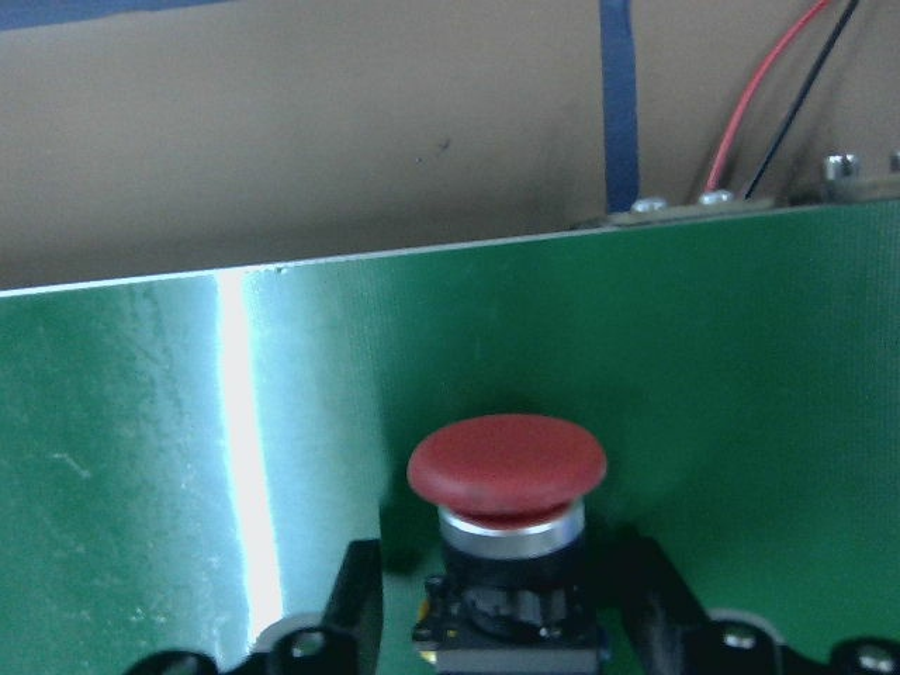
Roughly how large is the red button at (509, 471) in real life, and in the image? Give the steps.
Real size ≈ 4.1 cm
Opposite edges: (408, 471), (605, 471)
Apparent size = 605 - 408 = 197 px
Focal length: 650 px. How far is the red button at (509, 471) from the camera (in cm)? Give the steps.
Depth = focal length × real size / apparent size = 650 × 4.1 / 197 = 13.5 cm
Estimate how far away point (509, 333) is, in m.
0.149
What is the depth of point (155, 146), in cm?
22.0
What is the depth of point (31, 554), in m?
0.171
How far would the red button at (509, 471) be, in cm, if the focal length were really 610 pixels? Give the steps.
Depth = focal length × real size / apparent size = 610 × 4.1 / 197 = 12.7 cm
